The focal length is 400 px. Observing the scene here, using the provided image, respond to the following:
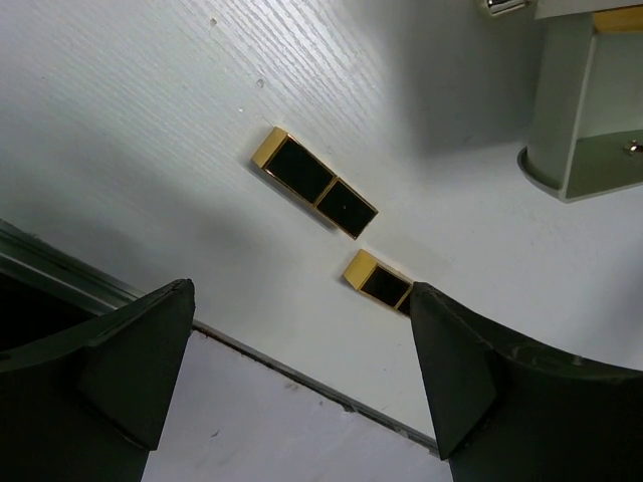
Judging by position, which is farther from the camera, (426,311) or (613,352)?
(613,352)

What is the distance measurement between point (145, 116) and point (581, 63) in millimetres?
192

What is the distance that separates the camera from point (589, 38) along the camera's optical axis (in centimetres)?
15.0

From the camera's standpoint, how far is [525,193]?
30.1 centimetres

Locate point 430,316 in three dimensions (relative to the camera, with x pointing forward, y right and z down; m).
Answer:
(0.122, 0.036, 0.022)

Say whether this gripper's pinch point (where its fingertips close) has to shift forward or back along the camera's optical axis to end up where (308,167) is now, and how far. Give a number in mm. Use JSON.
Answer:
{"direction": "forward", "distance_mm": 57}

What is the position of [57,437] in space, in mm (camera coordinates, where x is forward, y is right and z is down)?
(73, -48, 36)

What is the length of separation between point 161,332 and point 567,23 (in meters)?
0.201

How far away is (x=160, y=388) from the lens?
0.119m

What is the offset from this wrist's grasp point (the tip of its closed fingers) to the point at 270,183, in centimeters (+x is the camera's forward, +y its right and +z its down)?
(7.6, -1.9, -5.2)

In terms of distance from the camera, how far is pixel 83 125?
7.17 inches

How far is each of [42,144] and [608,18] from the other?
0.779 ft

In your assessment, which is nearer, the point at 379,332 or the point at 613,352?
the point at 379,332

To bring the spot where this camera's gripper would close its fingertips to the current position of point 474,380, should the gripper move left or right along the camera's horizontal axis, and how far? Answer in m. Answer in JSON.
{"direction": "right", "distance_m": 0.042}

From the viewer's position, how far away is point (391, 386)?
33.8 centimetres

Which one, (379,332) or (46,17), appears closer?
(46,17)

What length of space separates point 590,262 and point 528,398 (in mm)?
378

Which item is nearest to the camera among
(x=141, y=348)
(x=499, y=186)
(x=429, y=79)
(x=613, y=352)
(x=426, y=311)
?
(x=141, y=348)

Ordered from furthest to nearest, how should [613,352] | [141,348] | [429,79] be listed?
[613,352], [429,79], [141,348]

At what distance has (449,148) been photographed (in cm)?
25.9

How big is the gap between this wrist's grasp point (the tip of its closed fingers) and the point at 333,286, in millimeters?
125

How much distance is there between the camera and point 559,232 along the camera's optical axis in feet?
1.098

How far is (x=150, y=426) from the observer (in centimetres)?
11.2

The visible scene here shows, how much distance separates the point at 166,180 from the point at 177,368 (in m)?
0.109

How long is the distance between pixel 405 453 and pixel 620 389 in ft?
1.269

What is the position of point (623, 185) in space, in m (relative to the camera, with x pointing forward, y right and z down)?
(0.189, 0.150, -0.029)

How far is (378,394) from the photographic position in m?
0.337
